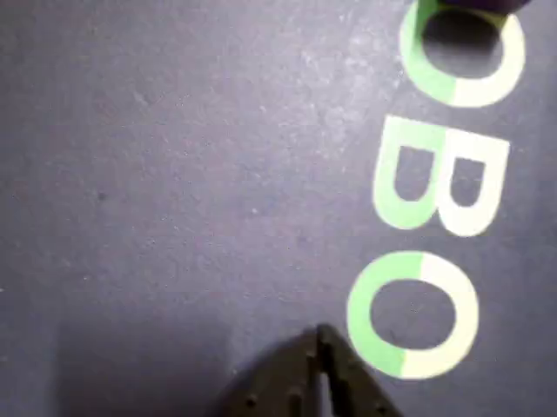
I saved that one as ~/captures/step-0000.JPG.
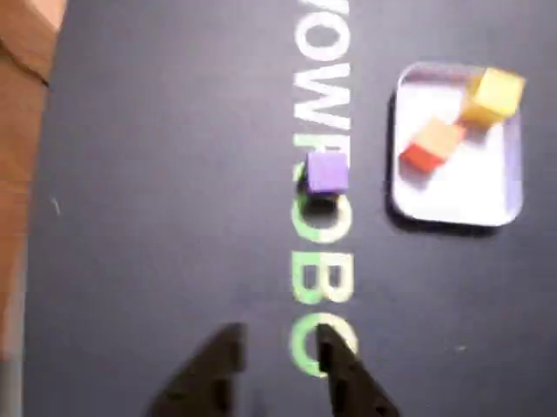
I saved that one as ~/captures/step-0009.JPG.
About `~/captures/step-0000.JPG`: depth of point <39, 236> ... 9.6cm
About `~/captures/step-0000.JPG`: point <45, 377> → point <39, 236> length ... 4.6cm
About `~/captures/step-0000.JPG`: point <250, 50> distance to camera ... 10.2cm
